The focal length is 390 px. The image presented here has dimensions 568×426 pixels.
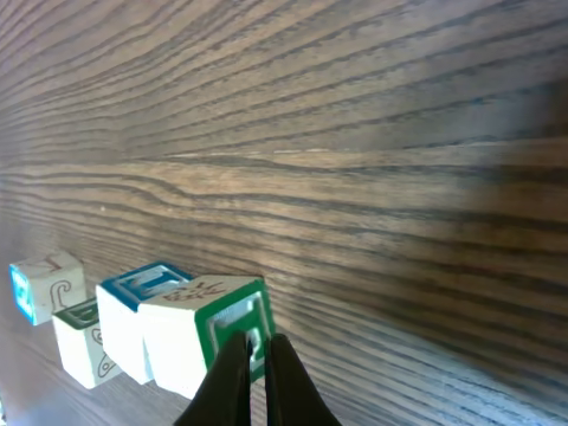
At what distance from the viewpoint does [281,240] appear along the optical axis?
0.12 meters

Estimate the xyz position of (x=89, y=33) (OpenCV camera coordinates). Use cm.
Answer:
(-8.6, -7.9, 16.4)

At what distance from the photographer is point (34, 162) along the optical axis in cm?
23.7

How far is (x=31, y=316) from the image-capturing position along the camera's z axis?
0.21 m

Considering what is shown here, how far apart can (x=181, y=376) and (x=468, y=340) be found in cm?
7.7

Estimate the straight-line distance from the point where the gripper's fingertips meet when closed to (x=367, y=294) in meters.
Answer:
0.03

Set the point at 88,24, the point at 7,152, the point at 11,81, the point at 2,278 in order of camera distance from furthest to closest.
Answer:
the point at 2,278 > the point at 7,152 > the point at 11,81 > the point at 88,24

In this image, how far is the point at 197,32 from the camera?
4.83 inches

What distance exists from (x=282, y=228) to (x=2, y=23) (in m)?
0.23

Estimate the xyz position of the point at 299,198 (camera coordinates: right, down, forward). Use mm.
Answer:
(4, -4, 111)

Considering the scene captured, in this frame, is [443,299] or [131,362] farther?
[131,362]

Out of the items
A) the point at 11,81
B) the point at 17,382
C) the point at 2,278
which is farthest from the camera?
the point at 17,382

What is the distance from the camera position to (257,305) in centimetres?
12.1

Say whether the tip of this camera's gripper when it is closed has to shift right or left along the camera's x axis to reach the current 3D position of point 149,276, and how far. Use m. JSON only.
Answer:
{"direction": "left", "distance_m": 0.048}

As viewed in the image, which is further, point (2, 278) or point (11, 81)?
point (2, 278)

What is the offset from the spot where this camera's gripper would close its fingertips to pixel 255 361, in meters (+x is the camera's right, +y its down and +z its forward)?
(-0.004, 0.008, 0.014)

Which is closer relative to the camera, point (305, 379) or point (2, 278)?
point (305, 379)

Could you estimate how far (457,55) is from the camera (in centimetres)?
7.8

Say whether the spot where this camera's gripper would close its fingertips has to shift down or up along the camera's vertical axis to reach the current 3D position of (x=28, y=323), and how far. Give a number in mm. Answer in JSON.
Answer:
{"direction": "down", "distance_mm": 64}

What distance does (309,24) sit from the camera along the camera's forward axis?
0.319ft

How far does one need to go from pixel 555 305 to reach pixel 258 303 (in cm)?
7.6

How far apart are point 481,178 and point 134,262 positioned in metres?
0.15

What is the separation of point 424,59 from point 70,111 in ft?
0.58

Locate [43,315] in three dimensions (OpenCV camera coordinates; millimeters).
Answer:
(-136, 58, 210)

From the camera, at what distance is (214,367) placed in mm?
74

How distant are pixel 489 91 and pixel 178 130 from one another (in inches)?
3.98

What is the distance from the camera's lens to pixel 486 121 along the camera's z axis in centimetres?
7.8
